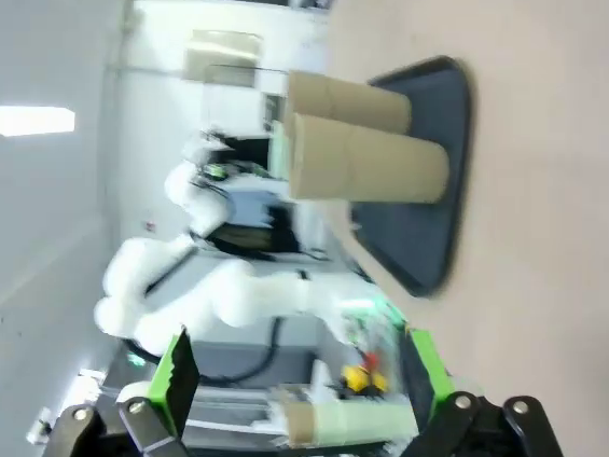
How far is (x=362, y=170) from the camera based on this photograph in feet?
1.196

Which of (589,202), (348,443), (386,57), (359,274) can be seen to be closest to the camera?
(589,202)

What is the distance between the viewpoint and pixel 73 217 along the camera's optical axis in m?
3.177

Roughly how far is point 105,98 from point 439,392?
14.249 feet

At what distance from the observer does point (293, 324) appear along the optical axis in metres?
4.633

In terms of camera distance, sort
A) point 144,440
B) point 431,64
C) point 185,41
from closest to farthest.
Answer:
point 144,440, point 431,64, point 185,41

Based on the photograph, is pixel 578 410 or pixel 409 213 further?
pixel 409 213

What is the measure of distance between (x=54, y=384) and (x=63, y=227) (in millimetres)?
1388

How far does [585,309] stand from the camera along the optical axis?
0.660ft

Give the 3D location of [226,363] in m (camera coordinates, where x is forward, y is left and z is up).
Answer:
(4.468, 0.931, -1.631)

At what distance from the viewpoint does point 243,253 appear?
13.876ft

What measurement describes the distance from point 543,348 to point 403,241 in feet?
0.875

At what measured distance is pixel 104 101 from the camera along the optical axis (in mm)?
3605

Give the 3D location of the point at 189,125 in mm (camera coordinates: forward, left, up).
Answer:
(4058, 1257, 1129)

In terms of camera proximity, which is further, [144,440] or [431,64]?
[431,64]

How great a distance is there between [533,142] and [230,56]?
4234 mm

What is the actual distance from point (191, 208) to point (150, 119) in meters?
3.480

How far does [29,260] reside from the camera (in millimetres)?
2434

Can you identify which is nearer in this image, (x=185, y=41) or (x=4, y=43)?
(x=4, y=43)

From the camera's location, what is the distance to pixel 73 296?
10.478ft

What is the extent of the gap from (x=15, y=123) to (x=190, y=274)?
267.3cm

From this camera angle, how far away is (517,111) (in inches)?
10.92

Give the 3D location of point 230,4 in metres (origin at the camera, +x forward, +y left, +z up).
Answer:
(3.853, 0.821, 2.515)
